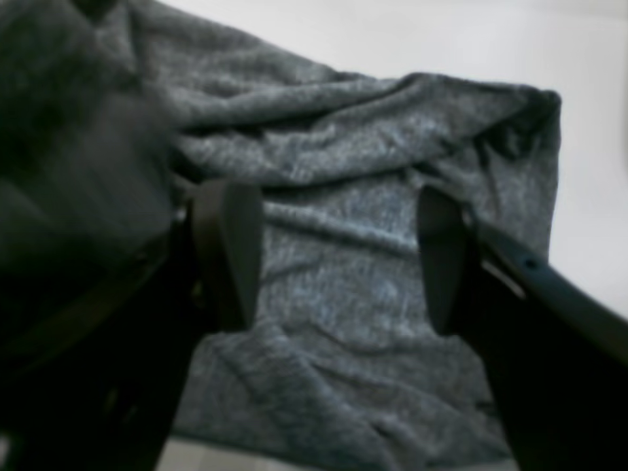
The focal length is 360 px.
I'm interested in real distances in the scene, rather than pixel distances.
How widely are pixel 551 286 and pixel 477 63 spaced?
0.704 feet

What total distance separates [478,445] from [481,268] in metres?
0.135

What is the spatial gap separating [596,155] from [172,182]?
0.260 meters

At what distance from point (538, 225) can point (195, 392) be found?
204 mm

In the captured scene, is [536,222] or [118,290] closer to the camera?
[118,290]

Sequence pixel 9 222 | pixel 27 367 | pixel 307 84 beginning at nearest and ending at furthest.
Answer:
pixel 27 367 → pixel 9 222 → pixel 307 84

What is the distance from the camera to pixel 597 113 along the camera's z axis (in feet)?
0.761

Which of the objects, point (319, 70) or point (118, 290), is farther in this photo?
point (319, 70)

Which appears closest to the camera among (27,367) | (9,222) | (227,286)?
(27,367)

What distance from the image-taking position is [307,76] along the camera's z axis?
0.682ft

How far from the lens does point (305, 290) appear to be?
183mm

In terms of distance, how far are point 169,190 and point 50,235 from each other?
0.165ft

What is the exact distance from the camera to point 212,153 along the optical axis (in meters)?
0.181

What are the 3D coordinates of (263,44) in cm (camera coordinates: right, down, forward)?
(-2.8, -11.0, 21.0)

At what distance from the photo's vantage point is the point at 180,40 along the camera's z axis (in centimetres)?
21.1

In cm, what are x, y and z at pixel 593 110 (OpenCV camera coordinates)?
(19.2, -8.6, 23.2)

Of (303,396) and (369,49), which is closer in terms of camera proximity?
(303,396)

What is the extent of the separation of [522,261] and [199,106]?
166mm

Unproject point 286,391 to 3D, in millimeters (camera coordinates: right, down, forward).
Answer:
(-12, 68, 158)

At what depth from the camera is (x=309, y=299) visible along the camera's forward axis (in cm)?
18.2

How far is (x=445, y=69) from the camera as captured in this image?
0.225m

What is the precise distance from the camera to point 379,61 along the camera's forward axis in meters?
0.220

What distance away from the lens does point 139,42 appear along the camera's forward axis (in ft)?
0.688
